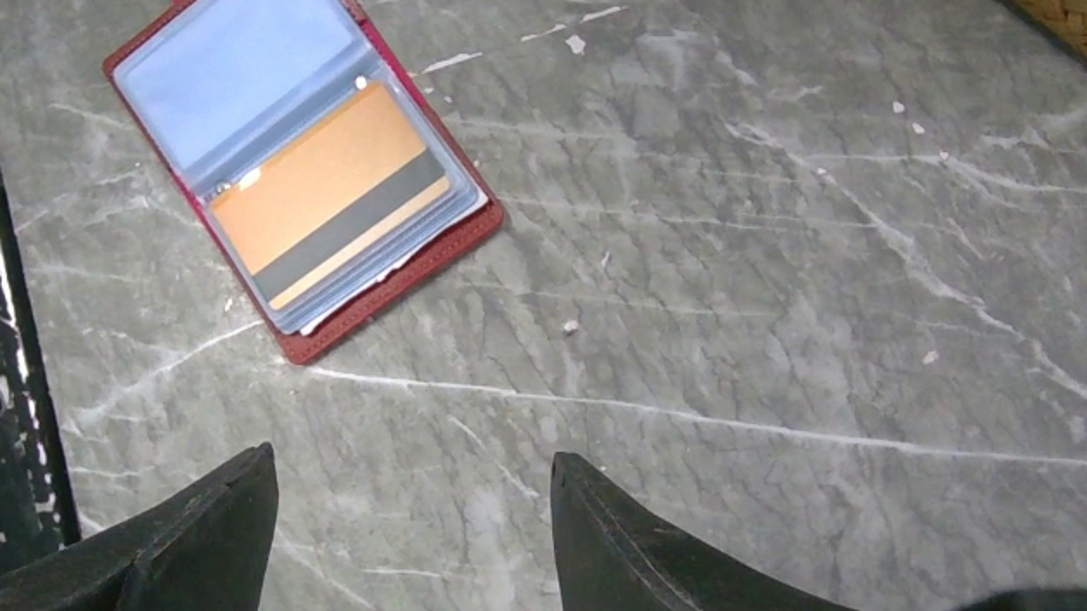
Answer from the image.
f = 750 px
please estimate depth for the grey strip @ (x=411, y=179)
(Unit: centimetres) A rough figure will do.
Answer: 29
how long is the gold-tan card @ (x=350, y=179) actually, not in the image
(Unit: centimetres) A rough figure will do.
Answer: 8
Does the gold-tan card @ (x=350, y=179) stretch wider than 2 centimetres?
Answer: yes
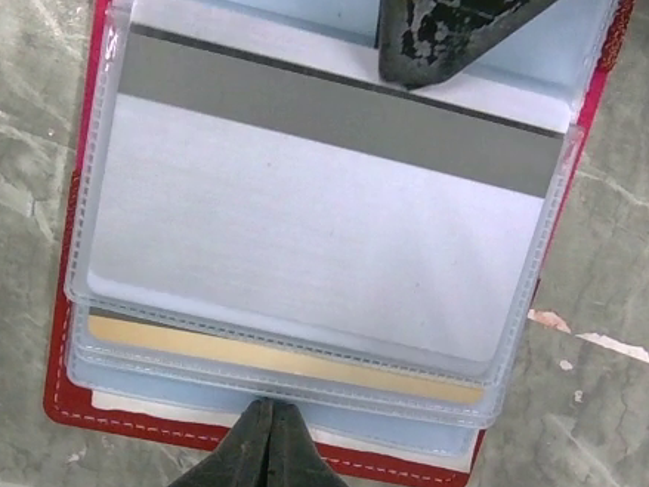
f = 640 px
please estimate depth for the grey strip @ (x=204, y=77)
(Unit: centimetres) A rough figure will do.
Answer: 12
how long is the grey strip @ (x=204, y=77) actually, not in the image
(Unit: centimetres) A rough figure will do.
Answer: 9
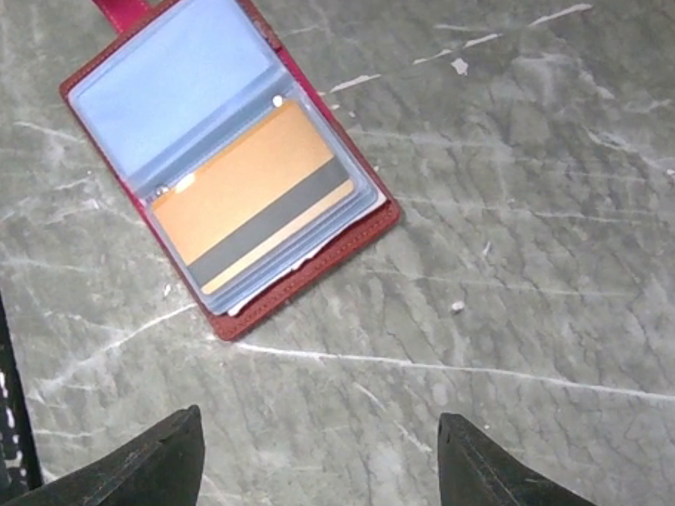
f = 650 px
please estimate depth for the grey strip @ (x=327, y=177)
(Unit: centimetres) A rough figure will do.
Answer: 29
